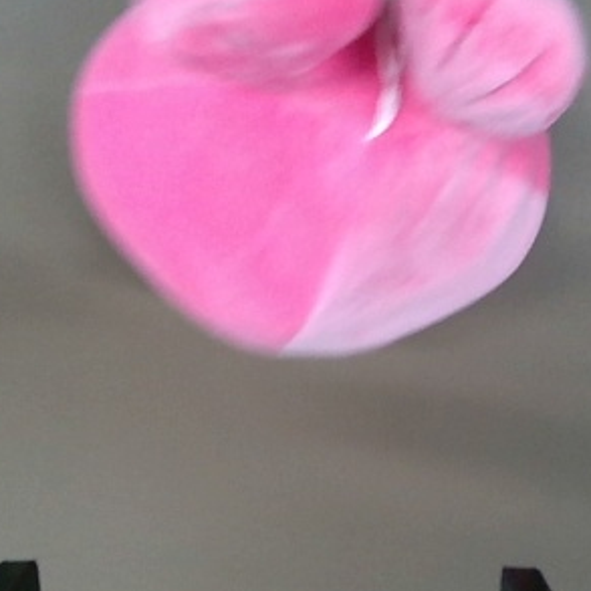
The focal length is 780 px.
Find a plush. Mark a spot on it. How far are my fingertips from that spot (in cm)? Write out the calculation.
Where the fingertips would meet: pixel (278, 585), depth ≈ 16.4 cm
Plush: pixel (317, 105), depth ≈ 21.9 cm
Ahead = object depth - fingertip depth = 21.9 - 16.4 = 5.5 cm
Right of the fingertips ≈ 0.7 cm
Down from the fingertips ≈ -11.5 cm
Distance = √(ahead² + right² + down²) = √(5.5² + 0.7² + (-11.5)²) = 12.8 cm
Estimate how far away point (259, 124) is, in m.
0.226
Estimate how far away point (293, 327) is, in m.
0.264
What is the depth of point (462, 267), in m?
0.267
